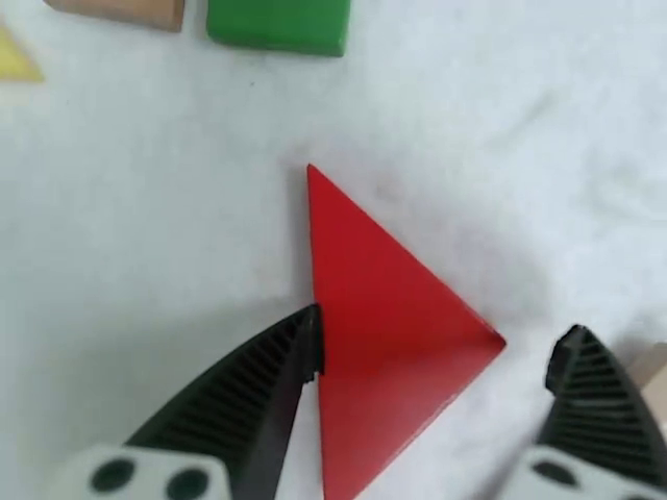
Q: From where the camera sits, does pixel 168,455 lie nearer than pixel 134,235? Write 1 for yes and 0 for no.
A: 1
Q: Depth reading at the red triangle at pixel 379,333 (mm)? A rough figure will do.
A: about 127 mm
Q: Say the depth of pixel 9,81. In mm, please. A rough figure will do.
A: about 131 mm
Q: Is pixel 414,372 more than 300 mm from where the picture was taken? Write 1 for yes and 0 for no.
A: 0
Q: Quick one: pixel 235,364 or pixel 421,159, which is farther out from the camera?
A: pixel 421,159
